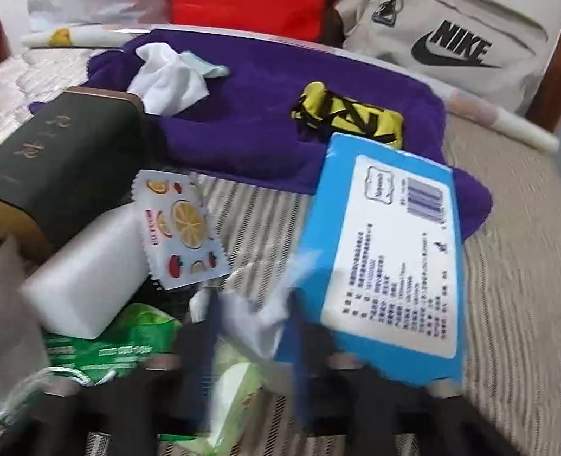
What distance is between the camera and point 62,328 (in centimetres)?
12.6

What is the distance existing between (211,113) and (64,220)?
178 millimetres

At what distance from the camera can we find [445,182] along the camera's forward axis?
0.198m

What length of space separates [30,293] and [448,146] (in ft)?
1.323

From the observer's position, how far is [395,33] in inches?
14.70

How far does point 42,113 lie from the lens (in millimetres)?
180

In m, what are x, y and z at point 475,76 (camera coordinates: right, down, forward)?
(0.276, -0.204, 0.372)

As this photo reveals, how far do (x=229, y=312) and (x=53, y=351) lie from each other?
10.1 cm

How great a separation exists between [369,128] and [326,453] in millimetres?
264

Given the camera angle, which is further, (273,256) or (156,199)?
(273,256)

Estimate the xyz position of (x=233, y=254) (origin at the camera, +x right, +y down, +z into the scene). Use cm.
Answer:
(-3.0, 1.7, 21.2)

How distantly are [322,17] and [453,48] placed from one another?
0.192 m

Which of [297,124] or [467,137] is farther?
[467,137]

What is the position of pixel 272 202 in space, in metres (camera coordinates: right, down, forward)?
(-0.006, -0.019, 0.245)

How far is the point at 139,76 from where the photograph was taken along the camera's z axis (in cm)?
26.7

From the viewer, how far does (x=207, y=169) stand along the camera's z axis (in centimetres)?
25.0

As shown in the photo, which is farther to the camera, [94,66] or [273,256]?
[94,66]

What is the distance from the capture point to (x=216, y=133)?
22.9 cm

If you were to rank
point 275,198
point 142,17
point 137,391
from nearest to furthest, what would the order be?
point 137,391 < point 275,198 < point 142,17

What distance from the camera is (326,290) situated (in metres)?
0.136

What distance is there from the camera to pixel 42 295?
0.123 meters

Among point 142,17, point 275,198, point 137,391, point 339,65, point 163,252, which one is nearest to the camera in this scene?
point 137,391

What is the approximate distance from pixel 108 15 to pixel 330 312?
0.492 meters
